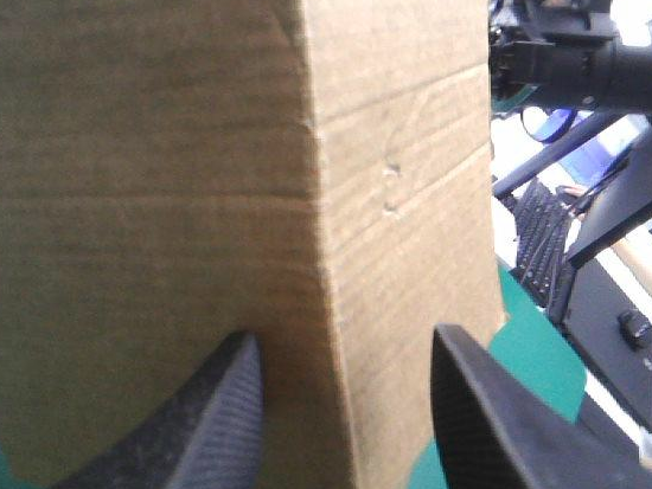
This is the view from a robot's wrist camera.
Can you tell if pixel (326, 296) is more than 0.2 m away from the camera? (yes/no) no
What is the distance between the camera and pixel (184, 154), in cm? 10.9 cm
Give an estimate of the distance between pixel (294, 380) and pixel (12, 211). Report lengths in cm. 7.2 cm
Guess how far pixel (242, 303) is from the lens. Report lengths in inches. 4.6 in
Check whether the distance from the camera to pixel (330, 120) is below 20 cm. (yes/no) yes
